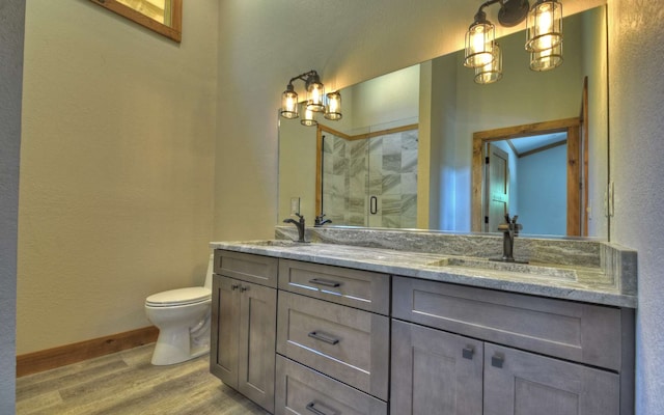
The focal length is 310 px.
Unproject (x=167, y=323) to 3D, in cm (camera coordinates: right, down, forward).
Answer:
(-114, 80, 212)

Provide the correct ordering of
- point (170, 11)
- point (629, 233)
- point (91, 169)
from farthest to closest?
point (170, 11) > point (91, 169) > point (629, 233)

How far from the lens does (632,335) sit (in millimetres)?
752

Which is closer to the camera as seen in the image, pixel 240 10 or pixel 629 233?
pixel 629 233

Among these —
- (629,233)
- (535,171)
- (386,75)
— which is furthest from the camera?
(386,75)

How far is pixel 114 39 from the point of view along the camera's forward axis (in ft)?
7.84

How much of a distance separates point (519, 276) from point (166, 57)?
3077 mm

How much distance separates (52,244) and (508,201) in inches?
113

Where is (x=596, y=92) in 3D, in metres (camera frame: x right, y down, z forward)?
(1.08, -0.47, 1.25)

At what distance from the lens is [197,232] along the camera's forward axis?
9.45 feet

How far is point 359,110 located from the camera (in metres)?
2.05

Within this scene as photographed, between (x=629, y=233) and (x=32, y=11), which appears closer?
(x=629, y=233)

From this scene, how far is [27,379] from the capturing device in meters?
1.96

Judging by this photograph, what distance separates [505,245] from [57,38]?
3.09 meters

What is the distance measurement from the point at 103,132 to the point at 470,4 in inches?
102

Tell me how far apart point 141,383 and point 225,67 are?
2.64 meters

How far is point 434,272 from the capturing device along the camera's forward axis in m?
1.03

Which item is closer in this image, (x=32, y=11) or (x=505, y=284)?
(x=505, y=284)

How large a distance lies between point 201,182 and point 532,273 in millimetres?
2697

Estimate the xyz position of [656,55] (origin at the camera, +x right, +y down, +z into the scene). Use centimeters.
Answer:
(64, -30, 60)

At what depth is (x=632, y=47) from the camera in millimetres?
789

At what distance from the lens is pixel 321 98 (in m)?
2.17

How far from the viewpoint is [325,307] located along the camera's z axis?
134cm
